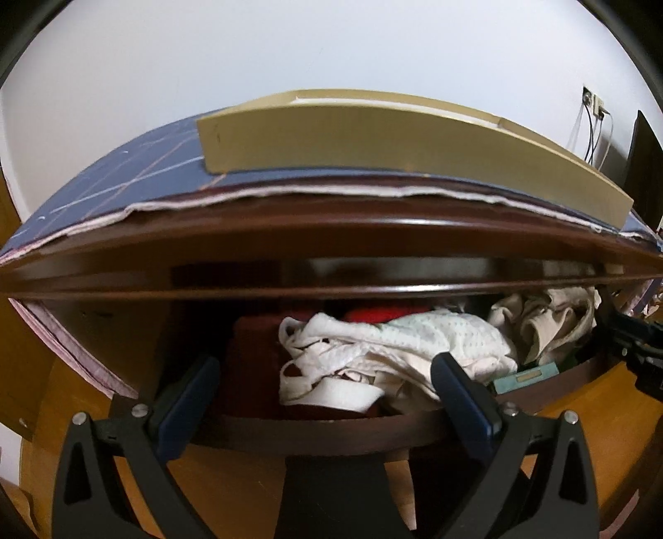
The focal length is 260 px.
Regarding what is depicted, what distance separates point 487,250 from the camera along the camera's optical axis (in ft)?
0.29

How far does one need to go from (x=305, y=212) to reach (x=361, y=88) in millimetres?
591

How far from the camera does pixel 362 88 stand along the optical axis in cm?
47.1

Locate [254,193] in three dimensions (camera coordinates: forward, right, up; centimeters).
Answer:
(9.4, -2.9, 3.5)

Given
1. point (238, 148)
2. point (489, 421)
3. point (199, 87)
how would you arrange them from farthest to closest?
point (199, 87) > point (238, 148) > point (489, 421)

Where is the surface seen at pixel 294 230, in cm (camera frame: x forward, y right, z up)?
(8.4, -1.1, 1.7)

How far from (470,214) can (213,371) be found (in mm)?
135

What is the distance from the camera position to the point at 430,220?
8.2 centimetres

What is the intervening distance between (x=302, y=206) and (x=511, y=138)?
10.3 cm

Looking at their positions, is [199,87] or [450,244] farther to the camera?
[199,87]

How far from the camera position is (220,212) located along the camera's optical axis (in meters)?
0.09

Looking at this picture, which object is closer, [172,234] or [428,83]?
[172,234]

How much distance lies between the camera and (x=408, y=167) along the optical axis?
0.10 metres

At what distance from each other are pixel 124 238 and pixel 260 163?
0.07 metres

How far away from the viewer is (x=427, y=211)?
0.09 metres

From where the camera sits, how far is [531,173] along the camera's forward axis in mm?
89

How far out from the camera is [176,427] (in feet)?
0.22

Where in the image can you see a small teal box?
(528, 377)
